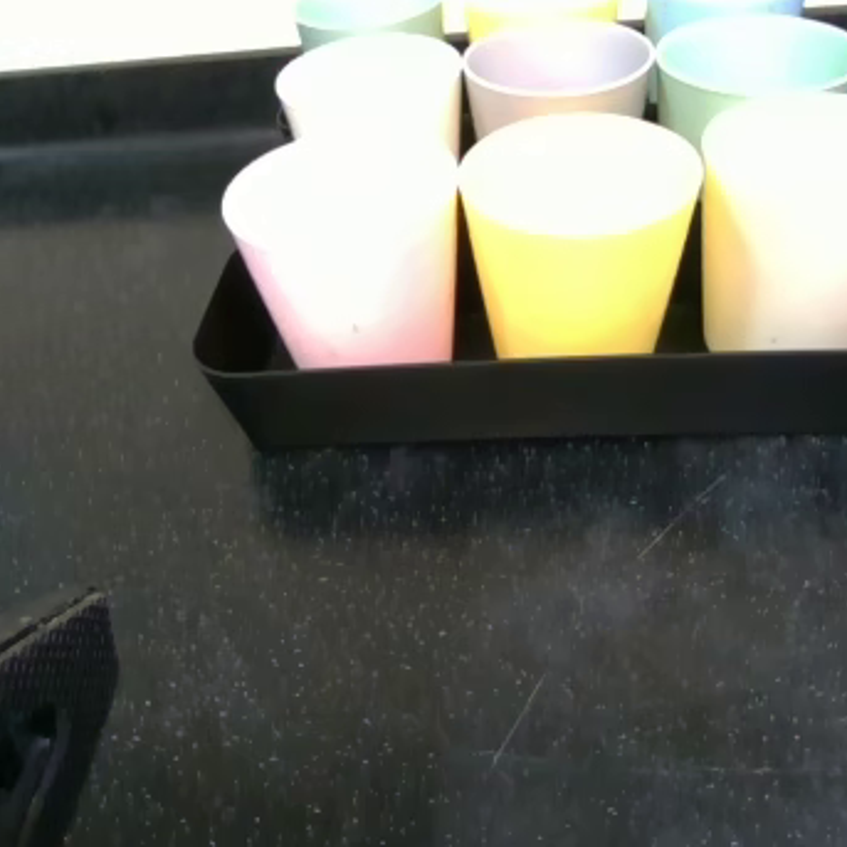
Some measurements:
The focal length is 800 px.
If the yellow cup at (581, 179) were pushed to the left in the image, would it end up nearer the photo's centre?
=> Yes
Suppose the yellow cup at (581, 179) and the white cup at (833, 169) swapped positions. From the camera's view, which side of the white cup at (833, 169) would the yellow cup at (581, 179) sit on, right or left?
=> Right
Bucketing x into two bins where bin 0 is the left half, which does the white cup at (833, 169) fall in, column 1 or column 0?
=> Column 1
